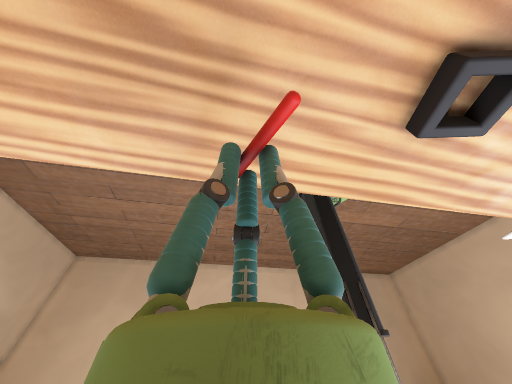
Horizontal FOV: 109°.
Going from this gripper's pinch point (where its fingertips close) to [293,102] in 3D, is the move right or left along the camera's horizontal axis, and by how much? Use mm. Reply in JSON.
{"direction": "right", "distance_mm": 25}

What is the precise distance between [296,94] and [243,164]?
0.054 m

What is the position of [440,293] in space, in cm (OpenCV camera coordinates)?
(195.3, 107.4, 196.0)

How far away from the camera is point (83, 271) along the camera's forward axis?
195.1cm

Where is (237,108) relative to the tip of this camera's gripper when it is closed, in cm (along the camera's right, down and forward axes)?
(-1.2, -6.1, 4.0)

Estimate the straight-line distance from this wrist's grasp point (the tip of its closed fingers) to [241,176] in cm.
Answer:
1.3

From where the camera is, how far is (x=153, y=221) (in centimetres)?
160.5

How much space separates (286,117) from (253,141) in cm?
2.5

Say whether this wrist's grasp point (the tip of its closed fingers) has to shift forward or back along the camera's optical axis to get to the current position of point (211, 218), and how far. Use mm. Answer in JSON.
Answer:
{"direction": "back", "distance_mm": 50}

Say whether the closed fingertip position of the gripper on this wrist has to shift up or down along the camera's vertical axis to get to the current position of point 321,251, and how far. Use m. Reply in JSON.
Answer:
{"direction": "down", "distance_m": 0.037}

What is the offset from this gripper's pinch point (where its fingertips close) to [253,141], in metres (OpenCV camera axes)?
(0.003, -0.017, -0.010)

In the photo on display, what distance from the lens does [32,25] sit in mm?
127

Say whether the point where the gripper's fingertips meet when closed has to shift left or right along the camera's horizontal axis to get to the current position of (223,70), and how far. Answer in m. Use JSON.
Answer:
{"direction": "left", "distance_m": 0.021}

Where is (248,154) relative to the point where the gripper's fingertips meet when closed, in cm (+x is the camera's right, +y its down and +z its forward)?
(0.0, -1.0, -0.5)

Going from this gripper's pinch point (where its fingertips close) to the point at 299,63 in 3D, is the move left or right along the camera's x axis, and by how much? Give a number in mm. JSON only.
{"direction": "right", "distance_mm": 39}

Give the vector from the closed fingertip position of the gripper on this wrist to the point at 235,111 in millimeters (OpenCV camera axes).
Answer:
(-14, -59, 42)

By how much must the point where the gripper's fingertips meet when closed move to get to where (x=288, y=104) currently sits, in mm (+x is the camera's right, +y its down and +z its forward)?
(23, -32, -28)

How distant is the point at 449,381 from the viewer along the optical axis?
180.3cm

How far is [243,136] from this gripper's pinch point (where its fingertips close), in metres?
0.074
